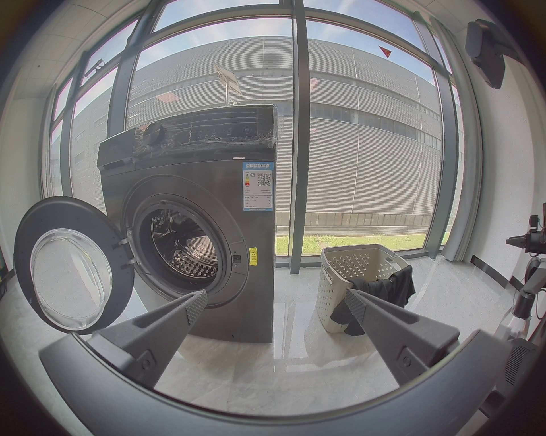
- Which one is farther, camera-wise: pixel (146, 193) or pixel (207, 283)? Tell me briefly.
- pixel (207, 283)
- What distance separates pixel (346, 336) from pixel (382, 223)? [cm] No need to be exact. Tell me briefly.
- Just about 94 cm.
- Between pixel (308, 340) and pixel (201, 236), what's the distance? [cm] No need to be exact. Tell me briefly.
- I'd say 70 cm.
